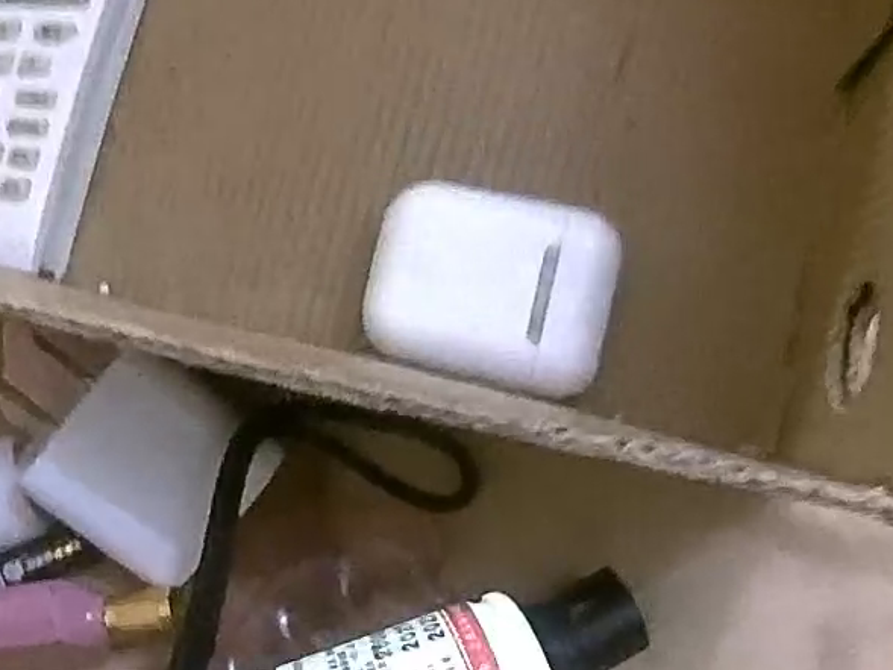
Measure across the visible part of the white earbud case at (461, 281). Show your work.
True size ≈ 5.7 cm
Opposite edges: (372, 262), (611, 313)
Apparent size = sqrt((611 - 372)^2 + (313 - 262)^2) = 244 px
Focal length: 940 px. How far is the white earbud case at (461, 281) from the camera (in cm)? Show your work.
Distance = focal length * true size / apparent size = 940 * 5.7 / 244 = 22.0 cm
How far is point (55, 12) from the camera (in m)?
0.234
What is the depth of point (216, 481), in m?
0.205
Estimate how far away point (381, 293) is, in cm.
21.8
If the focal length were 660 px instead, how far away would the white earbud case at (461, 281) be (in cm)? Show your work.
Distance = focal length * true size / apparent size = 660 * 5.7 / 244 = 15.4 cm
